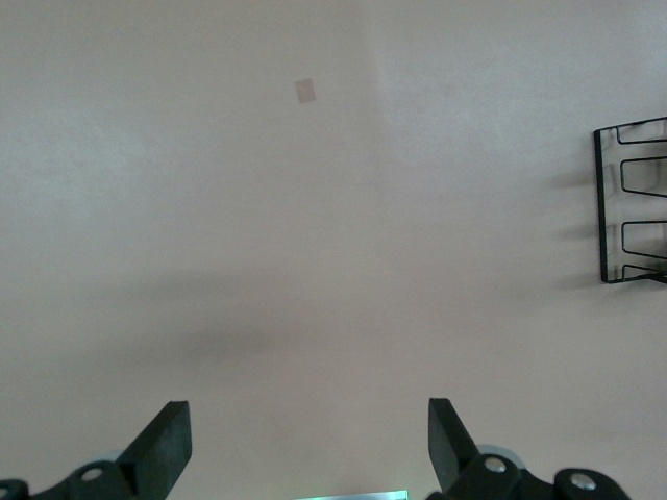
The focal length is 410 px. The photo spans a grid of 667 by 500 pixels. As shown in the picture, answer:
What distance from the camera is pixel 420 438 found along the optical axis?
64.7cm

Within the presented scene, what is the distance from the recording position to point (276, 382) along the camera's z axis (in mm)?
630

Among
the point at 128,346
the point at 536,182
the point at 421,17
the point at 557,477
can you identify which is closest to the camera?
the point at 557,477

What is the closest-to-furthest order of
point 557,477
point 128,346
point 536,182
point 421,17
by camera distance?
1. point 557,477
2. point 421,17
3. point 536,182
4. point 128,346

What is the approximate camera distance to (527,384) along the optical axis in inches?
24.89

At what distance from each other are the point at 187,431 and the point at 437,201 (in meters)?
0.50

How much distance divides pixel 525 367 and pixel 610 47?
1.555 ft

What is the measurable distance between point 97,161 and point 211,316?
0.28 metres

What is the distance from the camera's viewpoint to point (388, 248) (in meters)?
0.59

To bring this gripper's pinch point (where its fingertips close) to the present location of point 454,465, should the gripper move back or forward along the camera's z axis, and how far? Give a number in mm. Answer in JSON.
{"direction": "back", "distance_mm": 50}

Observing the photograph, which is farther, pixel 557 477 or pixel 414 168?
pixel 414 168

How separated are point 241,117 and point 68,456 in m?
0.61

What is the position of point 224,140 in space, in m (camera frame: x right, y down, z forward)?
(-0.158, -0.162, 0.568)

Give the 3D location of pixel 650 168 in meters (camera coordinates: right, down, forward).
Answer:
(0.452, -0.125, 0.577)

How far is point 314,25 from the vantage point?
54.3cm

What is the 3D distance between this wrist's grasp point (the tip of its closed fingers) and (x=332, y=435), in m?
0.53

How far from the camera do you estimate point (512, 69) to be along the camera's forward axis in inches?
21.80

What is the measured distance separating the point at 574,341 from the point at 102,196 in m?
0.74

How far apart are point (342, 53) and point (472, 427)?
1.965 ft

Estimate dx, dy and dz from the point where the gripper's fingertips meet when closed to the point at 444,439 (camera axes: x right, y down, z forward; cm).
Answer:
(4.4, -0.5, -4.0)

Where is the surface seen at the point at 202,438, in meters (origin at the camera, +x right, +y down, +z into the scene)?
(-0.216, 0.295, 0.646)

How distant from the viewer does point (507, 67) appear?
553 millimetres

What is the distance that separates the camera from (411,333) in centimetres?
61.7

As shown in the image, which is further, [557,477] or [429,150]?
[429,150]

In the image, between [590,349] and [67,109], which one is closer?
[67,109]

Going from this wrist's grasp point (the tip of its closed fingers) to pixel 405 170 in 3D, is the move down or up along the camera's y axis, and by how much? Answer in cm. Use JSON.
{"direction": "up", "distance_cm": 18.3}

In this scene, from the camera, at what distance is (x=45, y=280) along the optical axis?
60.1 cm
